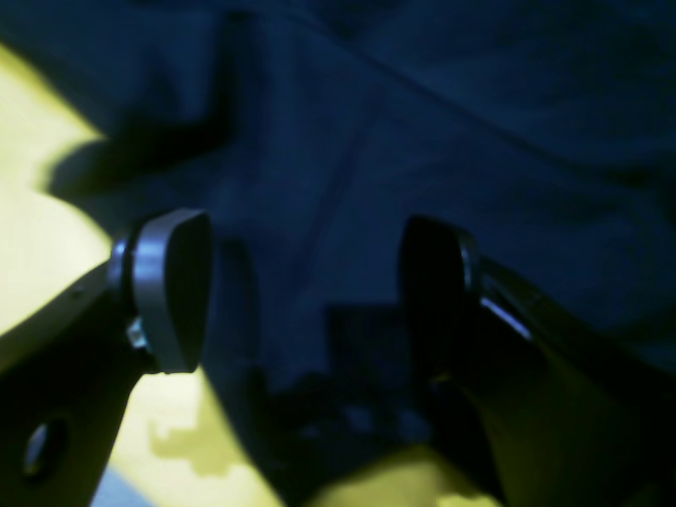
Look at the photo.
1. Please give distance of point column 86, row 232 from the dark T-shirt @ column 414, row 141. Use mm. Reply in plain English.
Close to 158 mm.
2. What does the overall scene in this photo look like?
A dark navy piece of cloth, possibly a garment, lies rumpled across a pale yellowish surface. Two black gripper fingers reach in from the lower left and lower right. The picture is dim and somewhat blurry.
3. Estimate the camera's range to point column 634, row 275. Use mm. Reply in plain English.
174 mm.
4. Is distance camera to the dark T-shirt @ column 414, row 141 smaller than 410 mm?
yes
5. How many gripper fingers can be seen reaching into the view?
Two
